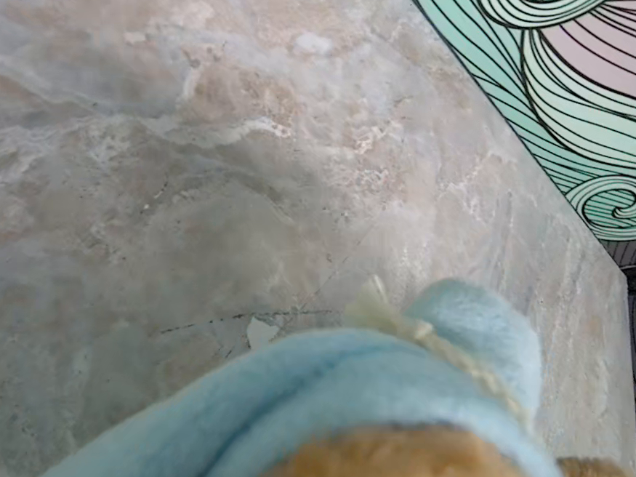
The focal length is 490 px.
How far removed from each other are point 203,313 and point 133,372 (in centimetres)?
4.1

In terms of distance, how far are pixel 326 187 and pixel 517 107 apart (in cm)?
34.7

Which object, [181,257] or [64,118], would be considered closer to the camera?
[64,118]

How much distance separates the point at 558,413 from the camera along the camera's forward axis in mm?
466

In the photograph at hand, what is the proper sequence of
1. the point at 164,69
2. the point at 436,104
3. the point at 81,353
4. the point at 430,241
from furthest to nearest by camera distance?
the point at 436,104
the point at 430,241
the point at 164,69
the point at 81,353

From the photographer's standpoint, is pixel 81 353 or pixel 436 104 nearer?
pixel 81 353

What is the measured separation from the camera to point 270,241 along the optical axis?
259 mm

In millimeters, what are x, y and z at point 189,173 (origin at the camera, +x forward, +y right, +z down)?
(231, -63, -28)

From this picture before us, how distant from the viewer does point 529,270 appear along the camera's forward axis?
0.487m

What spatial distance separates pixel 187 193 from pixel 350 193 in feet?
0.397

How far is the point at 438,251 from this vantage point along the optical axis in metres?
0.377

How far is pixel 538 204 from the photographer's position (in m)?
0.534

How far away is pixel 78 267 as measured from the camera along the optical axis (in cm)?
18.4

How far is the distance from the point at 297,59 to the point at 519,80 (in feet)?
1.045

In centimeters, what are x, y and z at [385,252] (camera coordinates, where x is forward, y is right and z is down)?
(32.8, 4.3, 1.0)

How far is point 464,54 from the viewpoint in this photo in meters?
0.515

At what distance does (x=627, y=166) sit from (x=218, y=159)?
54.6 centimetres

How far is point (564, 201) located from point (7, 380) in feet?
1.911

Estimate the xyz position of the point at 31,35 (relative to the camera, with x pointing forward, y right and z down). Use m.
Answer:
(0.191, -0.116, -0.076)

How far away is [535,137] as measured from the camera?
0.590 metres

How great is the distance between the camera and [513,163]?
1.675ft

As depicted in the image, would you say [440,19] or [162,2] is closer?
[162,2]

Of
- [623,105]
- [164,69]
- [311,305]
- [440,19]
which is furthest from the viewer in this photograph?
[623,105]
